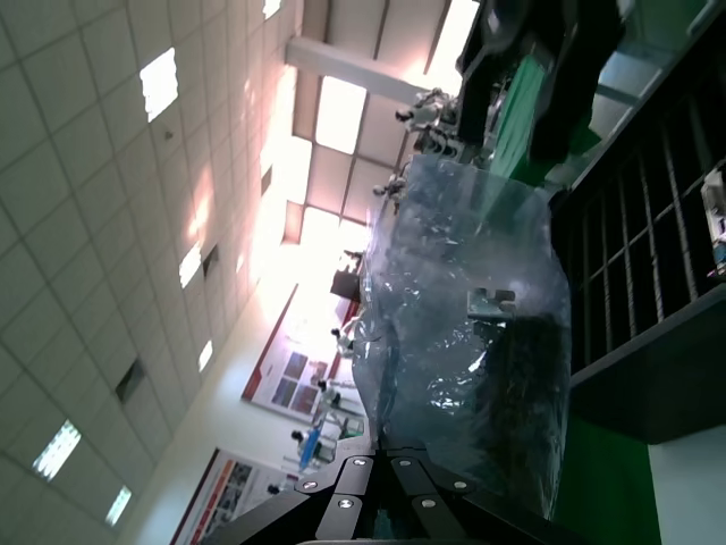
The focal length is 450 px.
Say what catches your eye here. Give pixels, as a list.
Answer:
- card [517, 375]

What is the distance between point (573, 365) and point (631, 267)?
139 millimetres

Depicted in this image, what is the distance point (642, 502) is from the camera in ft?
2.553

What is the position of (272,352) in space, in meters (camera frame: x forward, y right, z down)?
(8.259, -1.616, 1.517)

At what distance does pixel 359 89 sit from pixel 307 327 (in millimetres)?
4344

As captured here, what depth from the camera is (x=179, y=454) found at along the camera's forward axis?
7.256 metres

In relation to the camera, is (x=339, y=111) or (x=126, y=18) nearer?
(x=126, y=18)

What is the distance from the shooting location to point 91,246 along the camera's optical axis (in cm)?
404.4

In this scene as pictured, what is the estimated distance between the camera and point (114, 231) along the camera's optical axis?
4.297 metres

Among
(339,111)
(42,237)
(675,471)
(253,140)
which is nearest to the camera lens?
(675,471)

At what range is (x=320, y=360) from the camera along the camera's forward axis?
8.127 metres

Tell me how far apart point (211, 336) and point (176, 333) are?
1.402 m

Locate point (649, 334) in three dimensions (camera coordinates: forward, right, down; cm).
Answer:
(37.9, 24.9, 5.5)

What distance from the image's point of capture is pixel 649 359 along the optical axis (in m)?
0.394

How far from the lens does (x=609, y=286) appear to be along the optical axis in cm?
51.2

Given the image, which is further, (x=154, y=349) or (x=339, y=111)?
(x=339, y=111)

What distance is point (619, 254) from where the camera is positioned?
0.514 metres

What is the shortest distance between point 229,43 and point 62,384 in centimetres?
412.4
